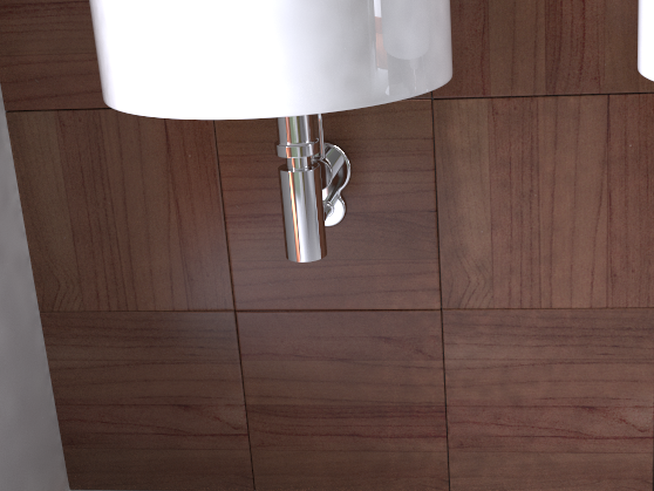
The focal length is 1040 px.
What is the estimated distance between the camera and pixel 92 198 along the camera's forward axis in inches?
62.5

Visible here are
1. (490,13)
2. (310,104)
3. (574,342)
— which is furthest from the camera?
(574,342)

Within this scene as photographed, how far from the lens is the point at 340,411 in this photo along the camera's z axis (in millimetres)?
1630

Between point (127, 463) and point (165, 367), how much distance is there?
0.19m

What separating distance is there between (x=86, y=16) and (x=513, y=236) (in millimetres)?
683

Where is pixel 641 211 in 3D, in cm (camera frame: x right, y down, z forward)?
(44, -5, 144)

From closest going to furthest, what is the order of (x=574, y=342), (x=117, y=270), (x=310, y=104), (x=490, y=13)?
(x=310, y=104) < (x=490, y=13) < (x=574, y=342) < (x=117, y=270)

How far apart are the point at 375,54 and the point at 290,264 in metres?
0.55

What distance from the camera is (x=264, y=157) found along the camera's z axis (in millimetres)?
1513

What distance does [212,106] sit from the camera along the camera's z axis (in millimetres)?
1070

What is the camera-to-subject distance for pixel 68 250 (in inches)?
63.9

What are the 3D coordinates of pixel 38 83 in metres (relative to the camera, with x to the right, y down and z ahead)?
(-0.42, -0.23, 1.54)

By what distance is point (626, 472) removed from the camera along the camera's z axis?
1.58 metres

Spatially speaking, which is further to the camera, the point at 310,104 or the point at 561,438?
the point at 561,438

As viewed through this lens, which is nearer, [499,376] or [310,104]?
[310,104]

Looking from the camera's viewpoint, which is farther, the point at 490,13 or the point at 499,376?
the point at 499,376

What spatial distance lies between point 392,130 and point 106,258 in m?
0.49

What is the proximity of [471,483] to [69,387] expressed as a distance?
0.66m

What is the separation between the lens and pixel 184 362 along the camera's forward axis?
1.65 meters

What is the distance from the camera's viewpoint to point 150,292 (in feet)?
5.32

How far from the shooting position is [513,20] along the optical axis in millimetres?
1384

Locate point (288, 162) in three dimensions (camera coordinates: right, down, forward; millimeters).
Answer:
(-48, -106, 1332)

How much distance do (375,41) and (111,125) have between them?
60 centimetres
